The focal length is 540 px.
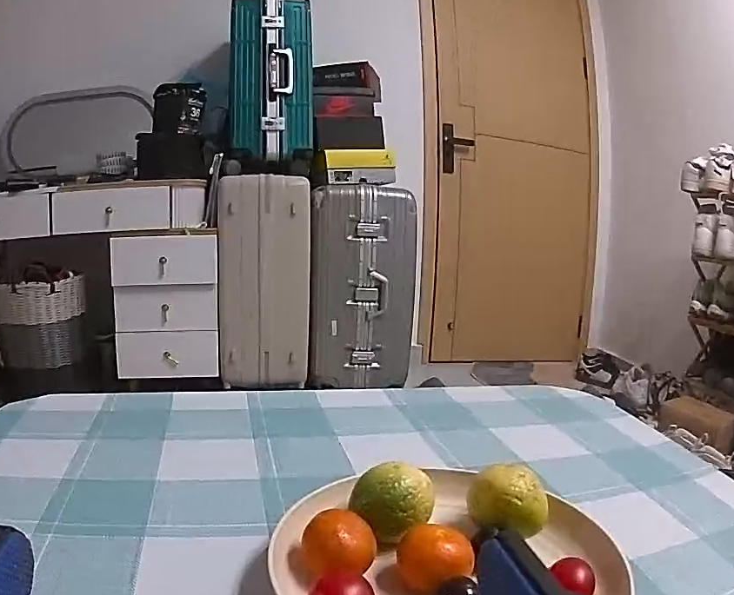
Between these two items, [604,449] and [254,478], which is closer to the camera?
[254,478]

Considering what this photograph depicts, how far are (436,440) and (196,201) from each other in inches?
66.76

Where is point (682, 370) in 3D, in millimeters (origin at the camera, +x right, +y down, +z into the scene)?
(1645, 298, 2394)

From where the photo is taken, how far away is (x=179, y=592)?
23.5cm

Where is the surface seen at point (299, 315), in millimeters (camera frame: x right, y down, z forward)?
(-254, 68, 2011)

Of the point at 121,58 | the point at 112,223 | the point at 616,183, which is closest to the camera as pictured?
the point at 112,223

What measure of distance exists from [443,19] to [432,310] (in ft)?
5.553

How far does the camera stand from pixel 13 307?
172.1cm

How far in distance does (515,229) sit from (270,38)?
1.742m

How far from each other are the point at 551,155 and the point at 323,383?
203.4cm

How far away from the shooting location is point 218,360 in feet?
6.504

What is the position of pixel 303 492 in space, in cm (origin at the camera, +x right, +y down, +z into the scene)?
(-4.3, 13.9, 36.3)

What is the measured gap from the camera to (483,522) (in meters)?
0.301

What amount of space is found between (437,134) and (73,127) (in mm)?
1883

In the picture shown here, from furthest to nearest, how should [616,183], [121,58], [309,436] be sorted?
[616,183]
[121,58]
[309,436]

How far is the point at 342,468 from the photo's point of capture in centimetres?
40.3

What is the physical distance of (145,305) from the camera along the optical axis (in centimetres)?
189.8

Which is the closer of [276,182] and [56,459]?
[56,459]

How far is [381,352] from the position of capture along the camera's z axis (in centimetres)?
208.5

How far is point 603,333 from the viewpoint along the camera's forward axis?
312.1 centimetres

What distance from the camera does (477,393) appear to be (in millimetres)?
627

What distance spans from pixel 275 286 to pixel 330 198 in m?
0.392
